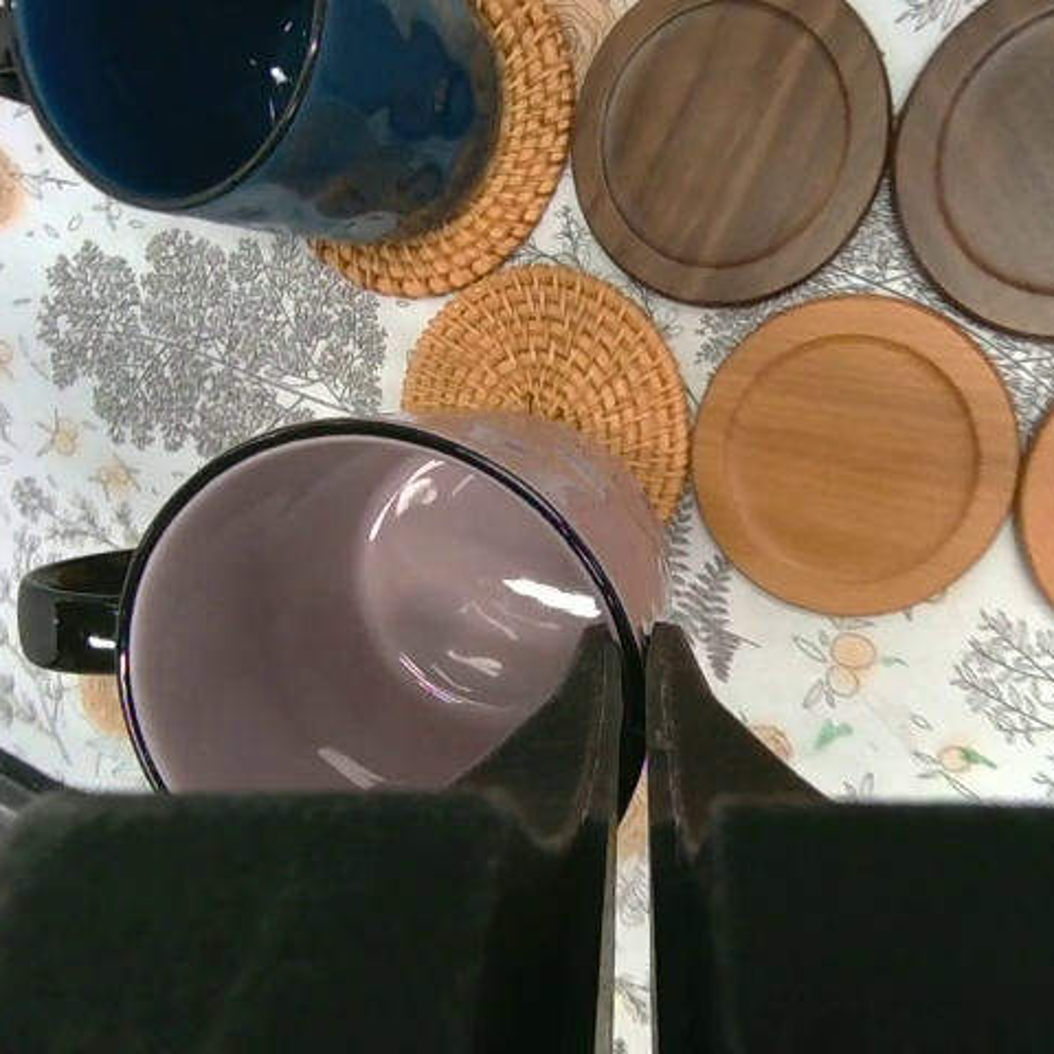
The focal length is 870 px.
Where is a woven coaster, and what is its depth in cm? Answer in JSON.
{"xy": [545, 341], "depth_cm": 26.2}
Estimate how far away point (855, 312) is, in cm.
23.3
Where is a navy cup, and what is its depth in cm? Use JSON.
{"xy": [310, 119], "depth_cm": 18.1}
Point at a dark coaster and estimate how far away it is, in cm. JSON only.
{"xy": [730, 141], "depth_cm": 23.6}
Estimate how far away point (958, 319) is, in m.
0.232
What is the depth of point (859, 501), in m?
0.243
